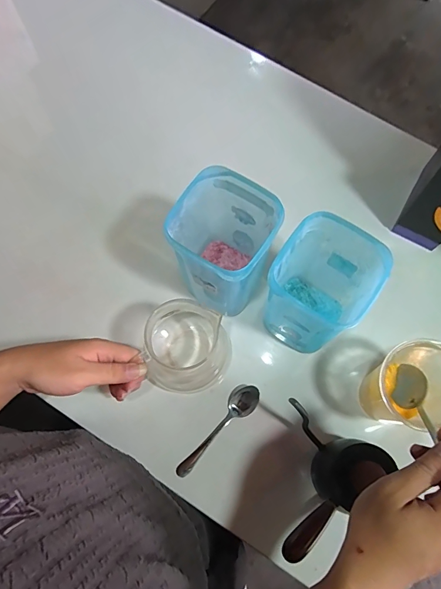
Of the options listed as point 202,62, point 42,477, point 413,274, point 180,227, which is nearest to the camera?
point 42,477

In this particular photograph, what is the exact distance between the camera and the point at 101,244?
0.555 metres

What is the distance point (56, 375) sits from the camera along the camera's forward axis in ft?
1.169

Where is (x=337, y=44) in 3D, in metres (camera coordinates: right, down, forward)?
(0.553, -1.134, 2.027)

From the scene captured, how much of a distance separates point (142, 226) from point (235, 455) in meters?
0.332

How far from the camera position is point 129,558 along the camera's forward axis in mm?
240

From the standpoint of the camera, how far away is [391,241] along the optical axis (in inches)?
21.94

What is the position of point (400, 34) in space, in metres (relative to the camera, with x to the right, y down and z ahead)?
(0.847, -1.173, 2.016)

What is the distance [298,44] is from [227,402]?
2079mm

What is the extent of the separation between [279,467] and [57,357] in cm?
28.2

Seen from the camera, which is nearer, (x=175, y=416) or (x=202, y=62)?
(x=175, y=416)

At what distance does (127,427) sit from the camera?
45.8 centimetres

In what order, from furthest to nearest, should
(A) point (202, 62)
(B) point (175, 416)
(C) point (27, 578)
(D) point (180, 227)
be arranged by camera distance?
1. (A) point (202, 62)
2. (B) point (175, 416)
3. (D) point (180, 227)
4. (C) point (27, 578)

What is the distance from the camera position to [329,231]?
1.312 feet

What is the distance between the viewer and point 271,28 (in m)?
2.047

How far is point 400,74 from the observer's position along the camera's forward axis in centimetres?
191.3

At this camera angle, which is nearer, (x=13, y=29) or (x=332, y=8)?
(x=13, y=29)

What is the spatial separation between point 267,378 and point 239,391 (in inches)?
1.70

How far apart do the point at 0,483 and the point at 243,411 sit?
0.910 ft

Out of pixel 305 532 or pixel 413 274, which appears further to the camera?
pixel 413 274

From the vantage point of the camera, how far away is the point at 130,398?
1.538 ft

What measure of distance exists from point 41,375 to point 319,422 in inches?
12.53

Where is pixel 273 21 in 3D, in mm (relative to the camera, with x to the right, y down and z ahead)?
(253, -1237, 2041)
